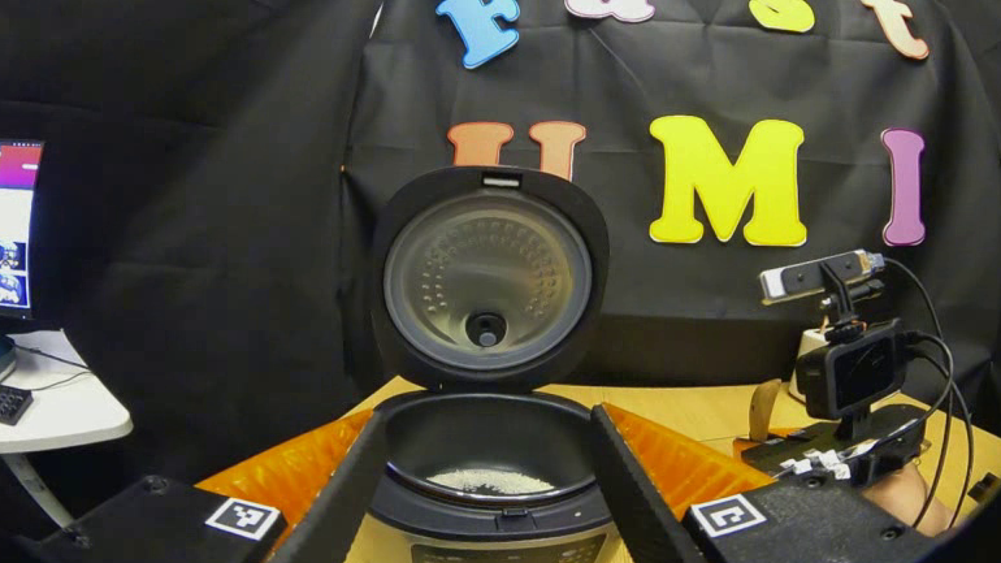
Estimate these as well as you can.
| lid position in the image | (488, 278) |
